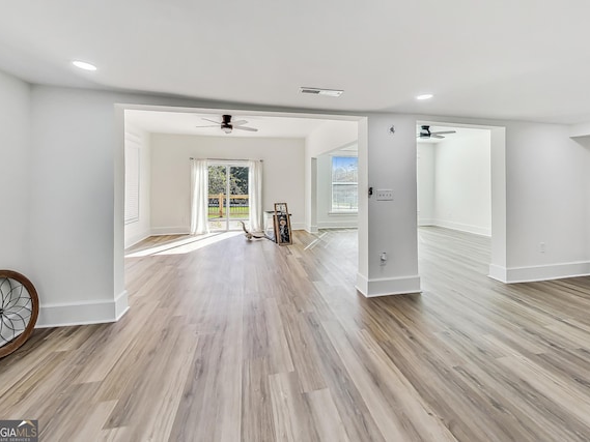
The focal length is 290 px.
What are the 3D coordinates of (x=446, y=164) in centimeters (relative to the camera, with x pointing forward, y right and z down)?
(900, 485, -182)

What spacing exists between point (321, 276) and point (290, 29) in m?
3.20

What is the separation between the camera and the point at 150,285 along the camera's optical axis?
12.6 feet

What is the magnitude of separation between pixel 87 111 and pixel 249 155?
5.75 meters

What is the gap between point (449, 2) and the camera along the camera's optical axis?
1.37 meters

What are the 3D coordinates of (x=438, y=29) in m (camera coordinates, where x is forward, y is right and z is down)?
(1.60, 0.81, -1.09)

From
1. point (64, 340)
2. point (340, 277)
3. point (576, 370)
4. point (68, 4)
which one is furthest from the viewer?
point (340, 277)

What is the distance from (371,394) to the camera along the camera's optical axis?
1718mm

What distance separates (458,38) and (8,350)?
3.77m

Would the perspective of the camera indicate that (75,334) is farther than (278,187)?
No

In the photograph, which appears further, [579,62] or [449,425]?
[579,62]

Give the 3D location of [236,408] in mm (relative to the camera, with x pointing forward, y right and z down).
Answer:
(1636, -326, 1064)

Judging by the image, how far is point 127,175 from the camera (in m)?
6.47

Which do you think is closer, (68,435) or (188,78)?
(68,435)

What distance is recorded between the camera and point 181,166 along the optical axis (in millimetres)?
8020

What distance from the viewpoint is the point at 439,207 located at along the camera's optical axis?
9417 mm

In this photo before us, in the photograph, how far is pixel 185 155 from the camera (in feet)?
26.3

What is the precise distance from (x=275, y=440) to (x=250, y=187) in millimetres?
7331

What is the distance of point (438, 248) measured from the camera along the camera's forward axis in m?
5.98

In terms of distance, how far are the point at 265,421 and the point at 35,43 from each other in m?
2.66

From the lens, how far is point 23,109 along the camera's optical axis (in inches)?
98.5

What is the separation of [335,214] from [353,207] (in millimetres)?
664

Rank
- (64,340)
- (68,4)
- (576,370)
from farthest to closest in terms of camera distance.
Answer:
1. (64,340)
2. (576,370)
3. (68,4)
